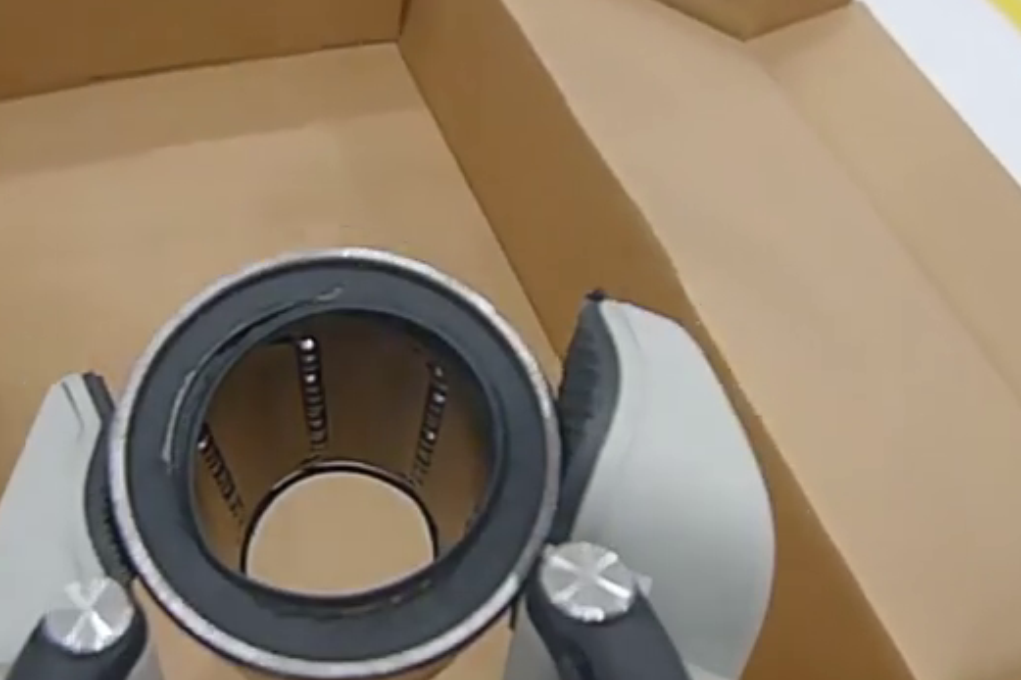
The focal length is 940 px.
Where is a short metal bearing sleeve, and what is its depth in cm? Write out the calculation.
Pixel: (345, 637)
Edges: (213, 652), (458, 283)
Size in the image = sqrt((458 - 213)**2 + (652 - 283)**2) = 443 px
Real size ~ 5.0 cm
Depth = focal length * real size / size in the image = 940 * 5.0 / 443 = 10.6 cm
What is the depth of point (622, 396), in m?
0.104
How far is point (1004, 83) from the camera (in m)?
1.459
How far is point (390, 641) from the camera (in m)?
0.099
